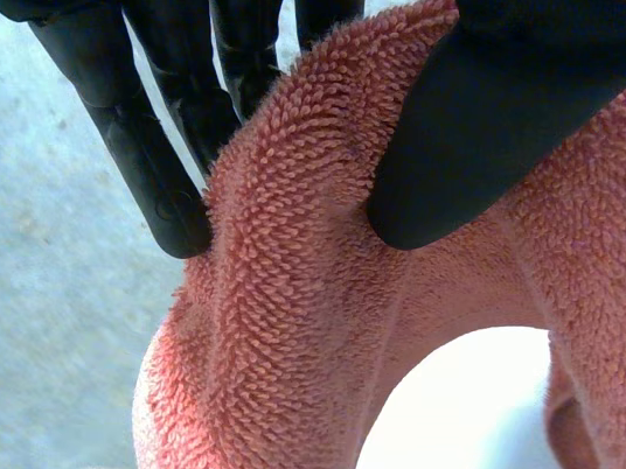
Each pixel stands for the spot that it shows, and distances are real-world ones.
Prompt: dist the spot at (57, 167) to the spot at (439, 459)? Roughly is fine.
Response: Approximately 58 centimetres.

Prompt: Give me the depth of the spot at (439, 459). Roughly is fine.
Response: Approximately 38 centimetres.

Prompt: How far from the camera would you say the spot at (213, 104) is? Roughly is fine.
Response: Approximately 13 centimetres.

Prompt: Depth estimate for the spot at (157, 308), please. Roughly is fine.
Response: Approximately 66 centimetres.

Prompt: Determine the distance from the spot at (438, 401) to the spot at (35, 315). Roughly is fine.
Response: Approximately 52 centimetres.

